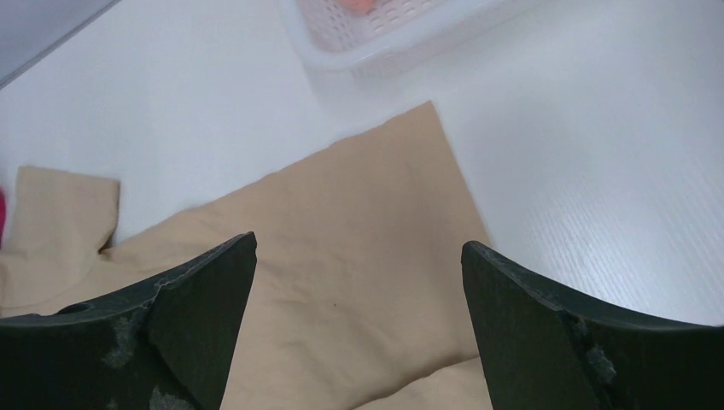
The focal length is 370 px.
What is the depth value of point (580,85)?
288 mm

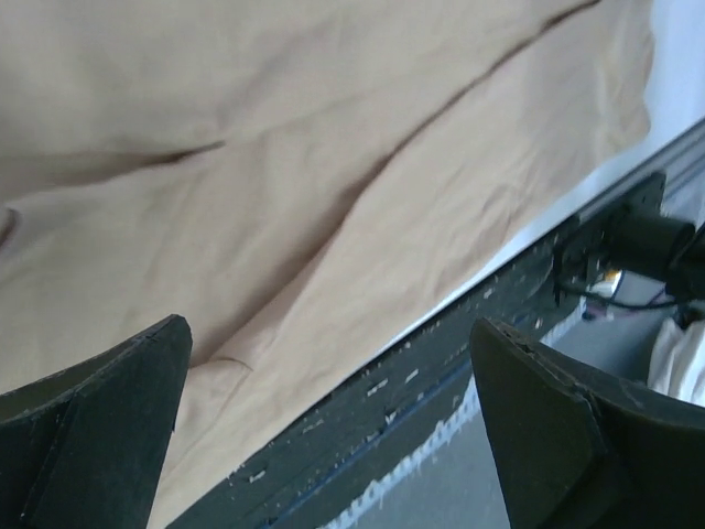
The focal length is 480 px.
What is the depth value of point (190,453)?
242 mm

